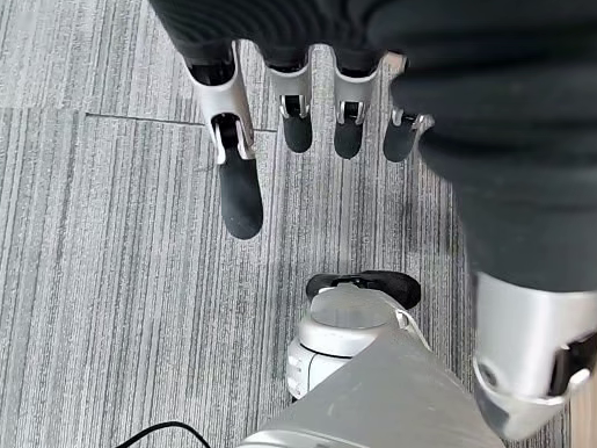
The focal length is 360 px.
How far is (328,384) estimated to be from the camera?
5.93 inches

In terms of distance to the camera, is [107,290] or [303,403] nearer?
[303,403]

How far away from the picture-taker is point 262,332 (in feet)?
1.893

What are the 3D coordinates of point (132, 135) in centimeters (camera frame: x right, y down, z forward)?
(-26.9, -14.4, 62.3)

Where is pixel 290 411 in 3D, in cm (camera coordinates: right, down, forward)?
(-0.3, 6.7, 12.8)

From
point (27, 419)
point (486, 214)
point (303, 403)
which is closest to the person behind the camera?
point (486, 214)

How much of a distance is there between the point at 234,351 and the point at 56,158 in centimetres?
42.1

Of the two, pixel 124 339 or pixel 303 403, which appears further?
pixel 124 339

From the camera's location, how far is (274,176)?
0.615 metres

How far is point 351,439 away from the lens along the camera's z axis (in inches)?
4.21

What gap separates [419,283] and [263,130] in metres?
0.366

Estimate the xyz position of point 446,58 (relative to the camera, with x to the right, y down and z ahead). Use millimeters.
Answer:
(21, -23, 51)

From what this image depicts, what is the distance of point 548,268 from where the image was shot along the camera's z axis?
5.5cm

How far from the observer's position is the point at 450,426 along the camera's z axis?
0.368 ft

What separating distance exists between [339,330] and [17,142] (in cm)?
62.4

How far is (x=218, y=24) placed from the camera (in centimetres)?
8.1

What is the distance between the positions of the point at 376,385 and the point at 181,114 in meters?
0.588

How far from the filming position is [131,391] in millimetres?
565

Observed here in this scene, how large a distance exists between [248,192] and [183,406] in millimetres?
542

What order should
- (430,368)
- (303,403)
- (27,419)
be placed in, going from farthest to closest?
(27,419) > (430,368) > (303,403)

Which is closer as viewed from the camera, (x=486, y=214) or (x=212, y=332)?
(x=486, y=214)

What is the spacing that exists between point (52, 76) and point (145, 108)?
0.159 meters

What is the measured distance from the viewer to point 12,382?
56.8 cm
